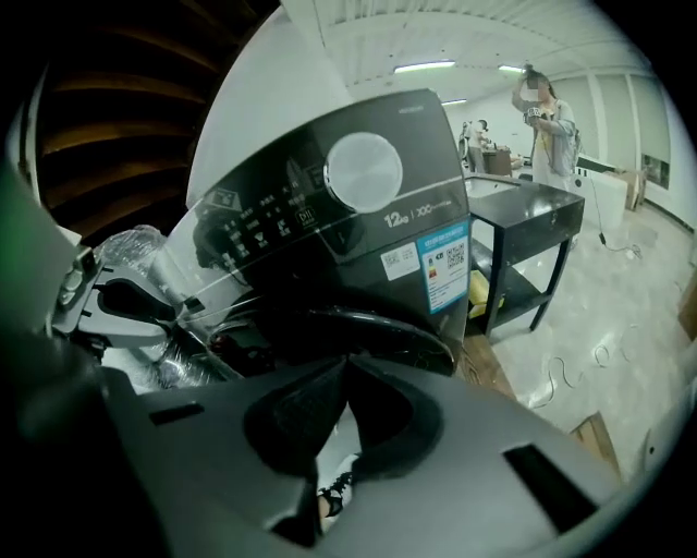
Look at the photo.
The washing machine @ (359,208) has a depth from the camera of 13.0cm.
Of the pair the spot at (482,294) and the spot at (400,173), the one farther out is the spot at (482,294).
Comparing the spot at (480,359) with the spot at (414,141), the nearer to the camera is the spot at (414,141).
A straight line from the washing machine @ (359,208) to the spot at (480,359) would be 83.6cm long.
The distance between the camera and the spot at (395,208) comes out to 14.4cm.
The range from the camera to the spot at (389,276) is 17.9cm.
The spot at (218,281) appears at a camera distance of 18.5cm.
